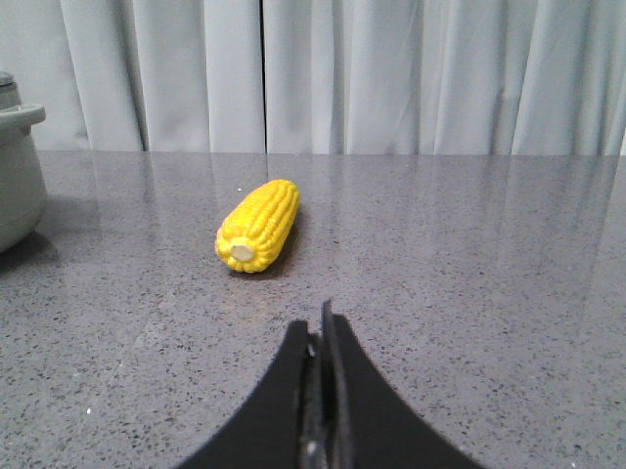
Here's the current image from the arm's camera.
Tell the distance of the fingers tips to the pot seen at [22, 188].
363 millimetres
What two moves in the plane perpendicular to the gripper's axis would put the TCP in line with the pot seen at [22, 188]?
left by 235 millimetres, down by 39 millimetres
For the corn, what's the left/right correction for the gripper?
left by 47 millimetres
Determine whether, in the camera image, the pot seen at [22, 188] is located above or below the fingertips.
above
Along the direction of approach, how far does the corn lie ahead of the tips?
234 millimetres
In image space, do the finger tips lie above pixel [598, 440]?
yes
